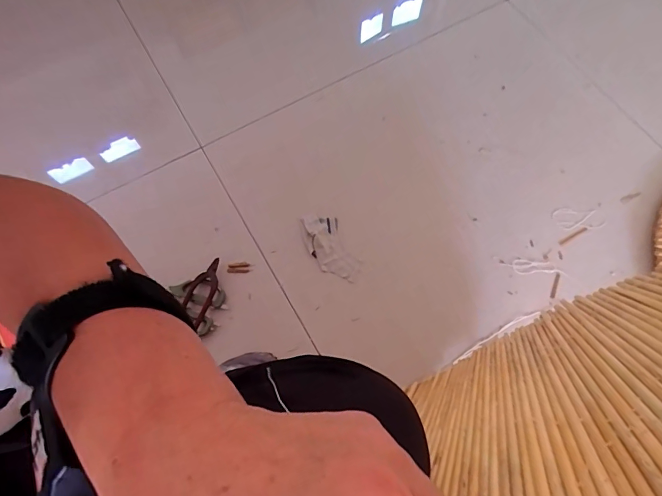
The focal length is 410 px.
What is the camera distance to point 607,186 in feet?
2.706

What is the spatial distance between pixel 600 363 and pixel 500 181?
560 millimetres

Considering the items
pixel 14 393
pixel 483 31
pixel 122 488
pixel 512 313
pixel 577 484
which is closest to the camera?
pixel 122 488

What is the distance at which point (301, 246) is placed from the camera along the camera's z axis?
777 millimetres

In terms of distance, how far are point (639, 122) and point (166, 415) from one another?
3.652 ft

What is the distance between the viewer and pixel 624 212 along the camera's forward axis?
0.798m

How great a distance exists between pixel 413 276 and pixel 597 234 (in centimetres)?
36.9

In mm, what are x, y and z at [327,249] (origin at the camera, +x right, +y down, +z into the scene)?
(-7, 3, 772)

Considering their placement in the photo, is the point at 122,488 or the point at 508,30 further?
the point at 508,30

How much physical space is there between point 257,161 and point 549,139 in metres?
0.676

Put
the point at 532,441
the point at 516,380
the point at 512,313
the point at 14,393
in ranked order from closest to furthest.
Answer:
the point at 14,393 → the point at 532,441 → the point at 516,380 → the point at 512,313

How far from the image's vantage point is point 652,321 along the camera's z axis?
14.09 inches

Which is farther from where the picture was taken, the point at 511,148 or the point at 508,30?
the point at 508,30

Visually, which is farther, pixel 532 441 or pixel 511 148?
pixel 511 148

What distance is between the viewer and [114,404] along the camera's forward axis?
140 millimetres

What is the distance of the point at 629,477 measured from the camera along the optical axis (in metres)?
0.210

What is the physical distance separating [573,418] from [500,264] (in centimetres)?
50.3

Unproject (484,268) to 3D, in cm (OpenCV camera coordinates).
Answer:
(28.7, 3.8, 75.8)

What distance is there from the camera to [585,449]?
248mm

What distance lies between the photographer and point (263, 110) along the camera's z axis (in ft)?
3.033

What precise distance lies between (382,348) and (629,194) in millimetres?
589

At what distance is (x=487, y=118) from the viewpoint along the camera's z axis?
897 millimetres

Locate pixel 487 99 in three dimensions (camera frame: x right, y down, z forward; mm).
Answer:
(352, -334, 916)
